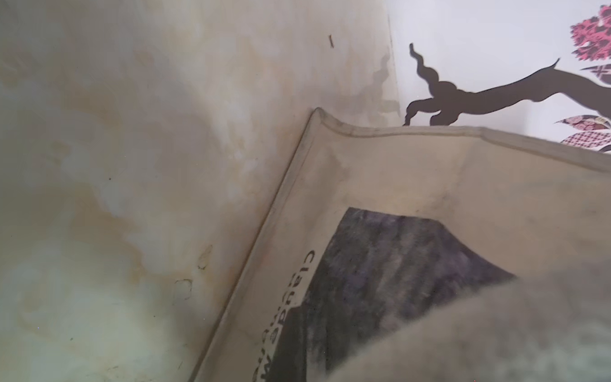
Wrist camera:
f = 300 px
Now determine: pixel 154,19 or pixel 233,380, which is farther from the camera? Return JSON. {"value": "pixel 233,380"}
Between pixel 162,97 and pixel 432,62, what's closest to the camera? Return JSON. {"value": "pixel 162,97"}
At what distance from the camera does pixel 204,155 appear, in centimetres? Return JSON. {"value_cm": 17.6}
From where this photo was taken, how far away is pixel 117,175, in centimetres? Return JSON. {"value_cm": 13.5}
